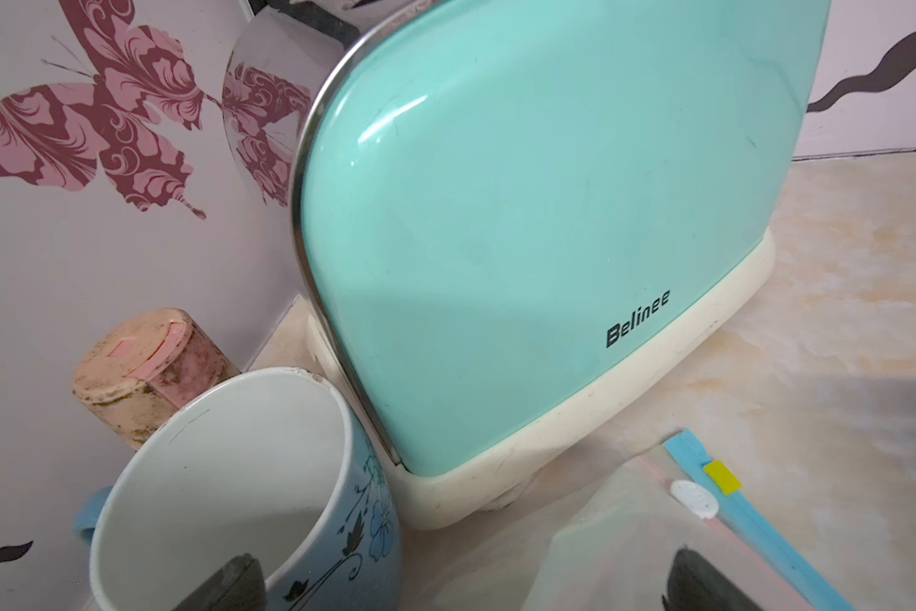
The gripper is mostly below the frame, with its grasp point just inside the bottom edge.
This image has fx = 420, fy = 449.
> To point the jaws dead-on at the mint toaster, how much should they move horizontally and vertically in the end effector's frame? (Unit: inches) Digits only. Positive means right and down.
+1.0, -2.1
> How far forward is the blue-and-white mug, measured from the fingertips along where the gripper points? (Unit: inches) Digits only.
2.1
> Must the end effector translate rightward to align with the small capped jar? Reply YES or NO.
NO
> For this frame, decide whether the end effector is aligned with the blue-and-white mug to within 2 inches. Reply YES or NO.
NO
> What is the distance between the camera and the small capped jar? (Unit: inches) Digits only.
6.1
